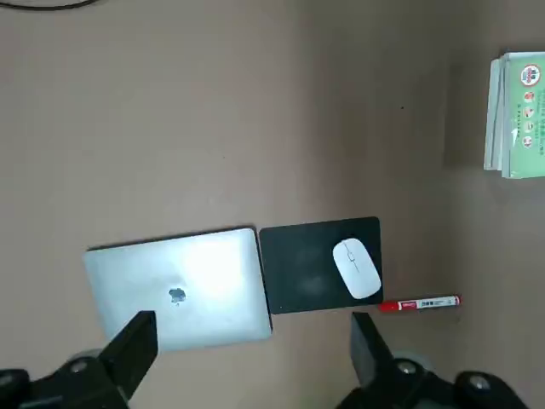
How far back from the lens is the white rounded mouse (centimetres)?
56.0
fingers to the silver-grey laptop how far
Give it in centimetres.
44.7
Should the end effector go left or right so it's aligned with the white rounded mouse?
right
